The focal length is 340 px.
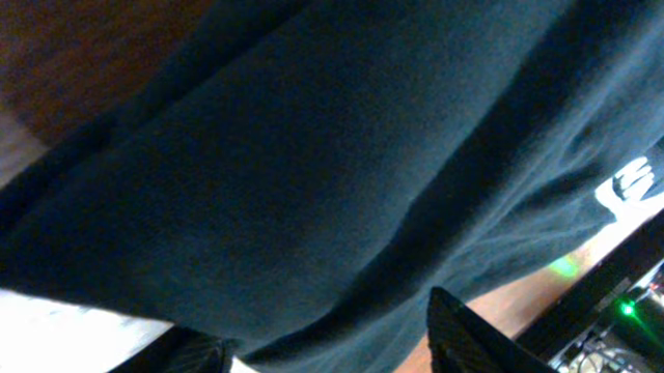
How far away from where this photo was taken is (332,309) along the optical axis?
0.393 feet

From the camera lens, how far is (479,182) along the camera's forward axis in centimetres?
12.3

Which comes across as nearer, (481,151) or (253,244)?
(253,244)

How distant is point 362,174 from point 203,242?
0.136 feet

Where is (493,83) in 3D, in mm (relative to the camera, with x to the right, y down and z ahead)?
(50, -32, 104)

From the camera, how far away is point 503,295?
24.0 centimetres

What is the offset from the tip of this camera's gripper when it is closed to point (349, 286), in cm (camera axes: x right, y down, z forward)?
(0.6, 0.0, 2.0)

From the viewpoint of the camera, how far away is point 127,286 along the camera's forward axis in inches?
2.77

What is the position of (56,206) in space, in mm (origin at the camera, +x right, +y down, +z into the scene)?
(-50, 4, 61)

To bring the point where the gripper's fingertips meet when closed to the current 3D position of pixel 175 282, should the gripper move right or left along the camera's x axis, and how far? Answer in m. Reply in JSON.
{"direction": "left", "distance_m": 0.034}

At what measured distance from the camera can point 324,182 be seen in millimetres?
83

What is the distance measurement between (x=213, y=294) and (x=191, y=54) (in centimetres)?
5.4

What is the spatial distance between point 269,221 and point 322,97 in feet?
0.10

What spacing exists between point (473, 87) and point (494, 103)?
0.063 ft

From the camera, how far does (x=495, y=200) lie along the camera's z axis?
0.13 metres

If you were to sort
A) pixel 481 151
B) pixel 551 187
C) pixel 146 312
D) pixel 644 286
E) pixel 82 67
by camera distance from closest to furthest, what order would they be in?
pixel 82 67, pixel 146 312, pixel 481 151, pixel 551 187, pixel 644 286

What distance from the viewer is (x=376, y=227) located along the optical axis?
100 mm

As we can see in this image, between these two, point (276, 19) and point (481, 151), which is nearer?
point (276, 19)

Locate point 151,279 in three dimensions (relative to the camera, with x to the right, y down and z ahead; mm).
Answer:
(-39, 20, 72)

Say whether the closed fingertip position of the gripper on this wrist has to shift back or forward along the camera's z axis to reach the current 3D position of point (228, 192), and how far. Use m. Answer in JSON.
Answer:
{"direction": "back", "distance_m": 0.023}

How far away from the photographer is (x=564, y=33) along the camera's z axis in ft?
0.36

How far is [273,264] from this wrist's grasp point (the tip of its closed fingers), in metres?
0.02

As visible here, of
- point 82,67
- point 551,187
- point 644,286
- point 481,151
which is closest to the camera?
point 82,67

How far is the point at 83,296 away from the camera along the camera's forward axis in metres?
0.07

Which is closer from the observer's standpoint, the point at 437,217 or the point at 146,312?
the point at 146,312

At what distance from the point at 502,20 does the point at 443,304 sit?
0.08 metres

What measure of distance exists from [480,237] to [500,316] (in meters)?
0.13
